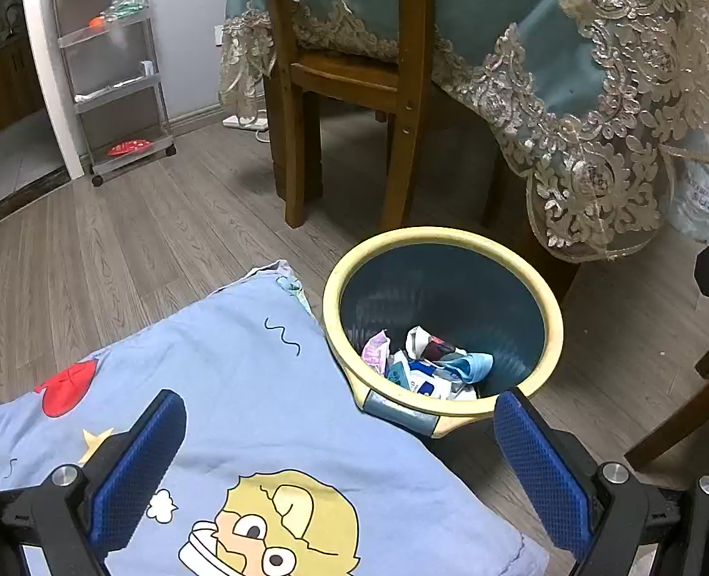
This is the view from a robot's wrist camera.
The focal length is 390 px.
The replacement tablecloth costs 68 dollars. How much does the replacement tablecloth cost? 68 dollars
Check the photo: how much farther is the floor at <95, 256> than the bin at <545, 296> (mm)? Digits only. 459
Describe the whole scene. A light blue cloth with cartoon pictures is held up in front of a bin that has some crumpled wrappers and scraps in it. Behind them are a wooden chair and a table covered with a teal cloth edged in lace. A narrow rack on wheels stands by the wall at the upper left.
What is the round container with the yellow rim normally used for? Holding rubbish
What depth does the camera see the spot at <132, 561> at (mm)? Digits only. 223
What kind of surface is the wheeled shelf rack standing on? It is standing on a grey, wood-look floor.
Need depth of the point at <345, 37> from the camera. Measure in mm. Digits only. 573
